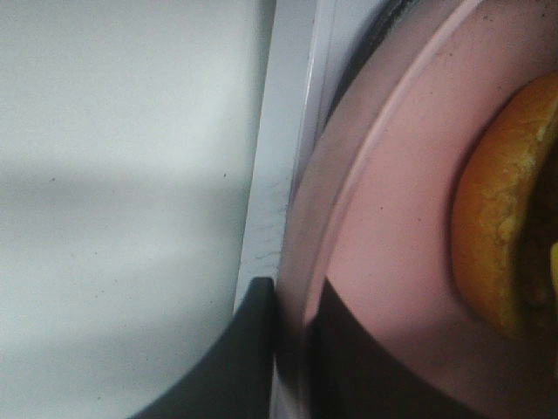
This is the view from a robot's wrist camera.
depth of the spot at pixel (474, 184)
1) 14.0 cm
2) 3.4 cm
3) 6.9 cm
1) 14.0 cm
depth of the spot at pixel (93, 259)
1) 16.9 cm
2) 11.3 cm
1) 16.9 cm
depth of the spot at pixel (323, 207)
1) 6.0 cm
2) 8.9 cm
2) 8.9 cm
